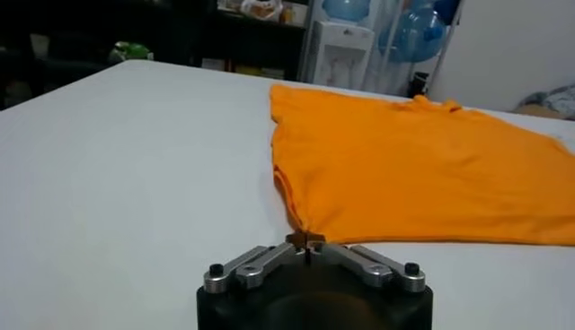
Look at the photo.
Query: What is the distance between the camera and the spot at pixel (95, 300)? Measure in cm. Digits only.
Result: 17.0
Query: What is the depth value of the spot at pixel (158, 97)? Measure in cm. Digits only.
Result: 45.8
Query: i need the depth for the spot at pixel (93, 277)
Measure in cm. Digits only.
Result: 18.2
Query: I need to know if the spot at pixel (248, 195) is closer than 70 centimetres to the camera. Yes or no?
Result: yes
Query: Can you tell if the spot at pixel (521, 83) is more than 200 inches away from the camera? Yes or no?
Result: no
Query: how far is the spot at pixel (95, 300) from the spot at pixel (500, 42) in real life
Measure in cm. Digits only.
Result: 263.4
